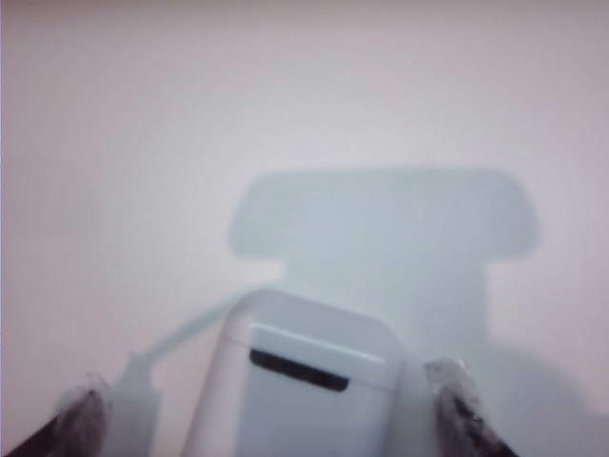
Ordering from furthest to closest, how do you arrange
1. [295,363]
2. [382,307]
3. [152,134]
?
[152,134]
[382,307]
[295,363]

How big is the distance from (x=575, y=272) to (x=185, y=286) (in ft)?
0.337

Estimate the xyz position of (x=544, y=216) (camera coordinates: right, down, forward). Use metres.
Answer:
(0.062, -0.003, 0.114)

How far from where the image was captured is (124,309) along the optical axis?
0.402 feet

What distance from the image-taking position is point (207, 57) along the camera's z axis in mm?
144

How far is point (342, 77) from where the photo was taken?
0.135m

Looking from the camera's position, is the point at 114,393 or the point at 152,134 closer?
the point at 114,393

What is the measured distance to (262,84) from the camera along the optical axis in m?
0.138

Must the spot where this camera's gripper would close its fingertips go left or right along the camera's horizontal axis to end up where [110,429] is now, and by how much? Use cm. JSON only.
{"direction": "left", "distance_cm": 4.3}

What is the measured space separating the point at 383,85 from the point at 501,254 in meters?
0.060

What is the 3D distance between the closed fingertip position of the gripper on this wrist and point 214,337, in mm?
28

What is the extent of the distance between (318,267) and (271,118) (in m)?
0.049

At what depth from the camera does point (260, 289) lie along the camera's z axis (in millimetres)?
118

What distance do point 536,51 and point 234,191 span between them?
9.8cm

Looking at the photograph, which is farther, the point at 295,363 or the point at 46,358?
the point at 46,358

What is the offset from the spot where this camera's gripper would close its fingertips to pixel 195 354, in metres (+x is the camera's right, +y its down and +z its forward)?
(-0.022, -0.003, 0.020)

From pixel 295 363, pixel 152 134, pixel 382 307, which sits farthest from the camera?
pixel 152 134

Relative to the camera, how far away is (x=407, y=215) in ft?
0.391

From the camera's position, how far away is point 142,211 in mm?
131

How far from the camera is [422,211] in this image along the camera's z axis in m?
0.119

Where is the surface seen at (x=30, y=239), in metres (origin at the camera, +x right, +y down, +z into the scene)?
(-0.085, 0.004, 0.133)

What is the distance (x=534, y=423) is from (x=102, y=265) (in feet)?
0.397

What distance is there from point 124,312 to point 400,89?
10.3 cm

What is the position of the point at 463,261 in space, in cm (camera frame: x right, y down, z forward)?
(4.0, 0.9, 11.4)

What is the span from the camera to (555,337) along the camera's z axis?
10.6 centimetres
